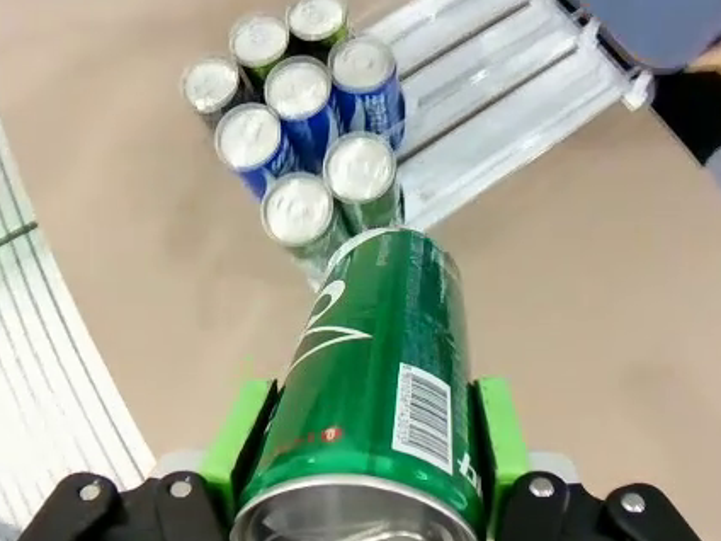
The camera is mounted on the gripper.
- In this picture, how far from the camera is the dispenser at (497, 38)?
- The dispenser at (497, 38) sits about 58.7 cm away.
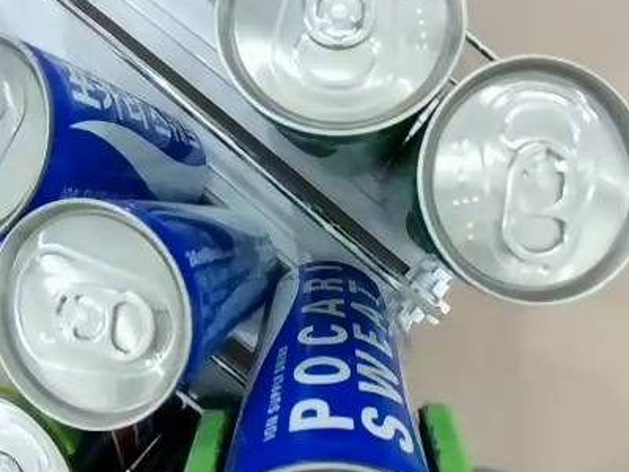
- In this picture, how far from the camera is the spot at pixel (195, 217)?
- The spot at pixel (195, 217) sits about 15.0 cm away.
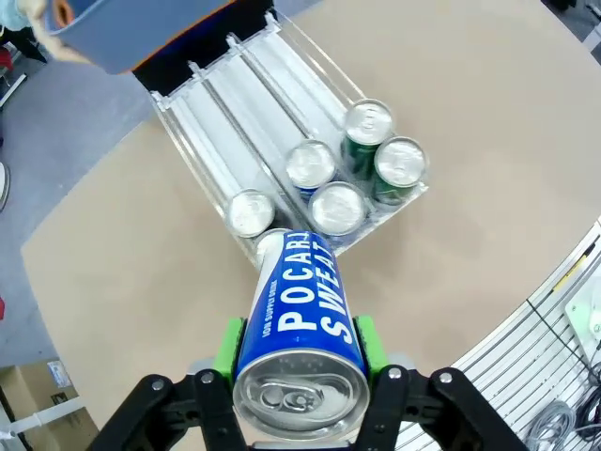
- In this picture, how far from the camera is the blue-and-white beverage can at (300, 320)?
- The blue-and-white beverage can at (300, 320) sits about 11.7 cm away.
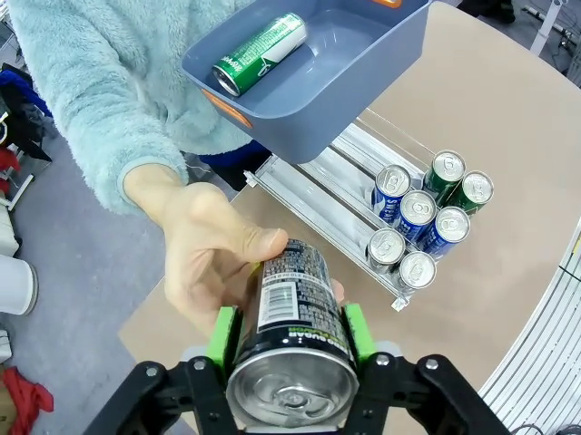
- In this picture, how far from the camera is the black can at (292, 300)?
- The black can at (292, 300) sits about 12.8 cm away.
